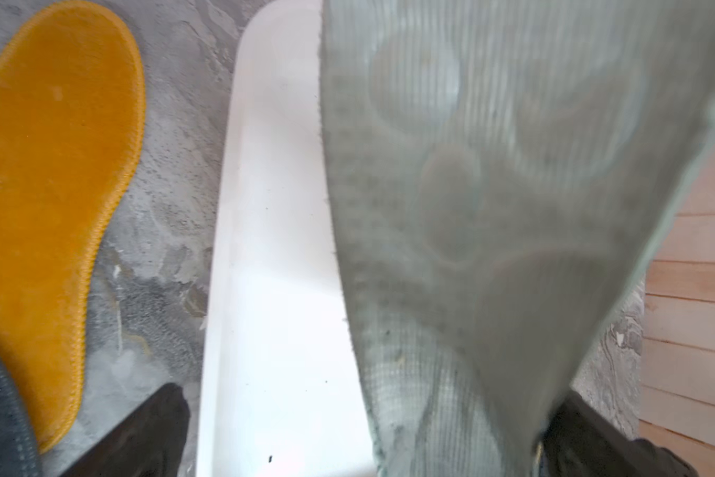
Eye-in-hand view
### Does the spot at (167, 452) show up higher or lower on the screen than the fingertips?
Lower.

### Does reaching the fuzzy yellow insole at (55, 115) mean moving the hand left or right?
Left.

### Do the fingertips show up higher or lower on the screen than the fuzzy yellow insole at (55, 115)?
Lower.

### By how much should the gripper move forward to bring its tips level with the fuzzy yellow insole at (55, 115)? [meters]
0.133 meters.

